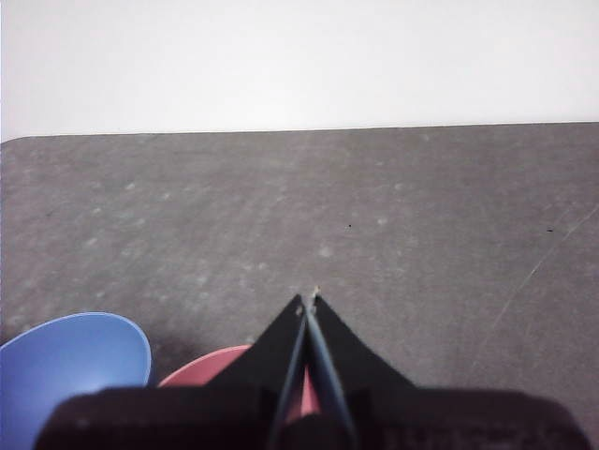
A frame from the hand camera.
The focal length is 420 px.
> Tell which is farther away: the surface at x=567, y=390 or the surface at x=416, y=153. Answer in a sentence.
The surface at x=416, y=153 is deeper.
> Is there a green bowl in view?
no
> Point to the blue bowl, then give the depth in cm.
x=70, y=371, 36 centimeters
